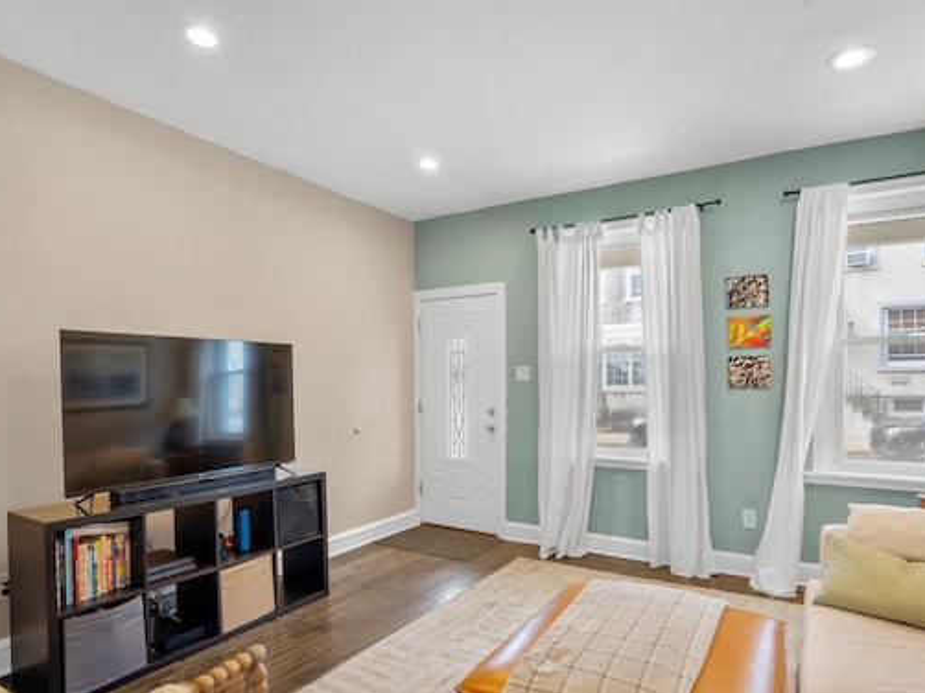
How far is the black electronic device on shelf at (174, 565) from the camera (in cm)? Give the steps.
Endpoints: (146, 572), (195, 560)
Real span ≈ 25.4 cm
Apparent span = √((195 − 146)² + (572 − 560)²) = 50 px
Focal length ≈ 550 px
Distance = focal length × real span ÷ apparent span = 550 × 25.4 ÷ 50 = 279.4 cm
